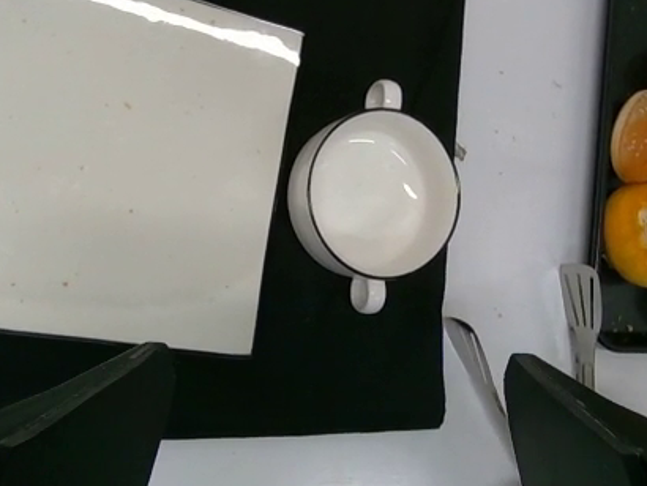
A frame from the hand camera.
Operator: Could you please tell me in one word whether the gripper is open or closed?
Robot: Open.
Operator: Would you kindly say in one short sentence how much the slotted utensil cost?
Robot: I'm sorry, but I can't tell its price from the photo.
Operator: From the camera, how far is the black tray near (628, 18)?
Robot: 53.3 centimetres.
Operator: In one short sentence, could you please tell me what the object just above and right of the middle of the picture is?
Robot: It is a white, round pot with two small handles and a dark rim.
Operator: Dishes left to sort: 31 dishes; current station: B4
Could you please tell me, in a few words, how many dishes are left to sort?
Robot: 31 dishes are left.
